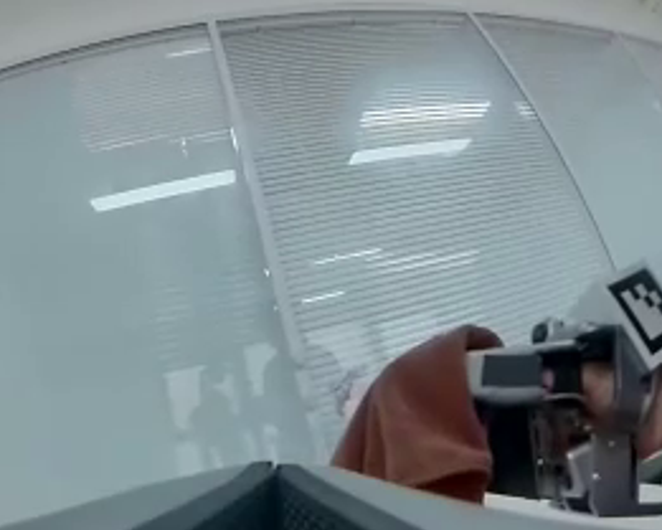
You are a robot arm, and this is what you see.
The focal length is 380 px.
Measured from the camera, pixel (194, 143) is 1.08 metres away.
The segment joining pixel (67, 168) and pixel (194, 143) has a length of 0.41 metres.
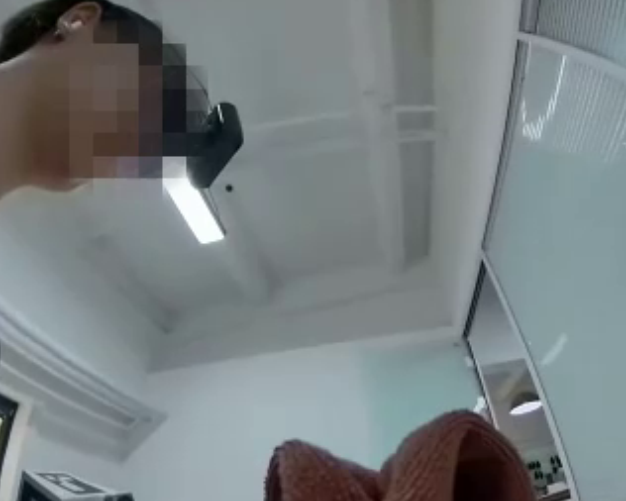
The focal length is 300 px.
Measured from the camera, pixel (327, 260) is 3.20 metres away.
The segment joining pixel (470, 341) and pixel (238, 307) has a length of 2.42 metres.
